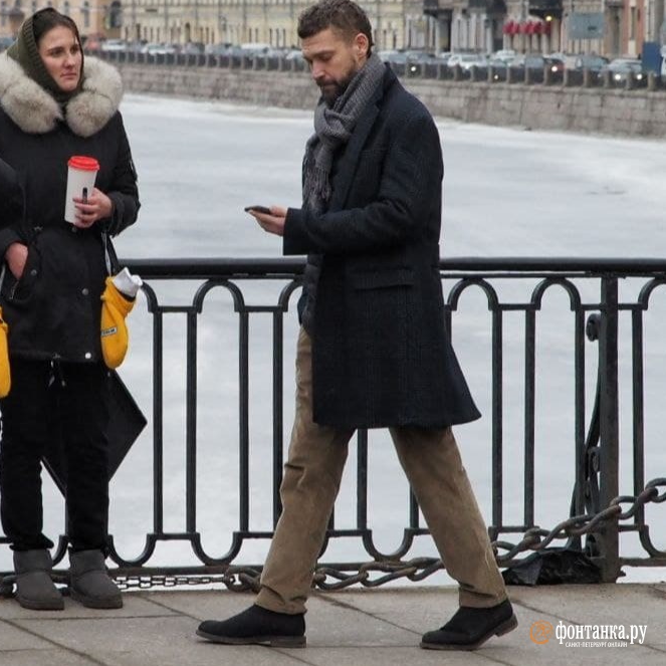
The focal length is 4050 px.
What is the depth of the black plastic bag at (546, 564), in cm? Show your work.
Endpoints: (502, 573), (600, 568)
Physical size ≈ 23.0 cm
Size in pixels = sqrt((600 - 502)^2 + (573 - 568)^2) = 98 px
Distance from the camera = focal length * physical size / size in pixels = 4050 * 23.0 / 98 = 950.5 cm
